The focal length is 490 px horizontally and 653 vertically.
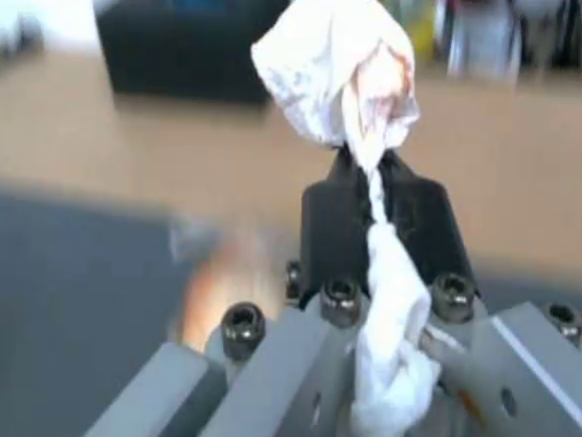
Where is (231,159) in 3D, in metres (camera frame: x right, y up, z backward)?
(-0.059, 0.045, -0.502)

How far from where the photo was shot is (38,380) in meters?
0.354

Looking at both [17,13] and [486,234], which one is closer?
[486,234]

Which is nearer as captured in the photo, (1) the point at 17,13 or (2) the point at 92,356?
(2) the point at 92,356

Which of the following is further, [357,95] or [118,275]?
[118,275]

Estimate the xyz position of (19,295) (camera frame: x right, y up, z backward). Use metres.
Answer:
(-0.217, -0.046, -0.410)

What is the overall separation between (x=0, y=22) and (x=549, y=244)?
0.819m

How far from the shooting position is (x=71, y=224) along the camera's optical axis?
0.462 m

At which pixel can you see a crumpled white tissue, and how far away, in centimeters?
[340, 62], 12.9 centimeters

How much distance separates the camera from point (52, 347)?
0.371m

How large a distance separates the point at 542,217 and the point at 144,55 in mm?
432

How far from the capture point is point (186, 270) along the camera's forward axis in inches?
15.94

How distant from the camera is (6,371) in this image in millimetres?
363

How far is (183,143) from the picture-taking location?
53.1cm

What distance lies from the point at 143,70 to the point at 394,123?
0.486 metres

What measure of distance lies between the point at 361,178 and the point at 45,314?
341 mm

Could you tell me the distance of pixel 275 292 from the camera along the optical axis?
0.983ft

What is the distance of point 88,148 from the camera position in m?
0.545
